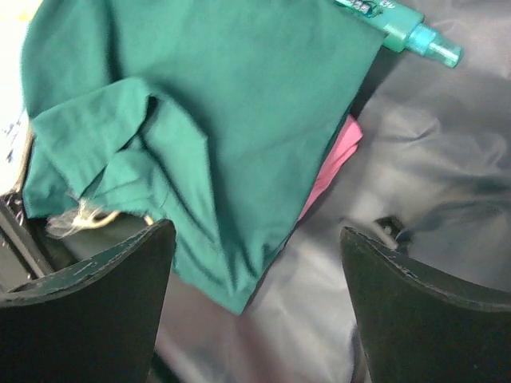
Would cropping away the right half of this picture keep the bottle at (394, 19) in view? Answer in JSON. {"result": "no"}
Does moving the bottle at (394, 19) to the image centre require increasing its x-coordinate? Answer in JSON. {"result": "no"}
